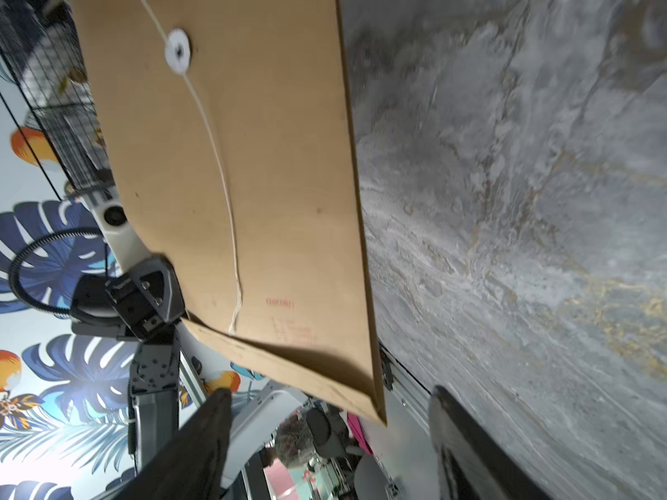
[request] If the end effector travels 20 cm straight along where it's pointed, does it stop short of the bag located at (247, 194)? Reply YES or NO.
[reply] NO
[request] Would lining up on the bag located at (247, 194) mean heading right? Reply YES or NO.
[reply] NO
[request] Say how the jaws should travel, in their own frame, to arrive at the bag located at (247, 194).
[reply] 5.2 cm to the left; 3.8 cm up; 10.2 cm forward
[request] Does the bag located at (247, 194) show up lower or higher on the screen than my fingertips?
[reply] higher
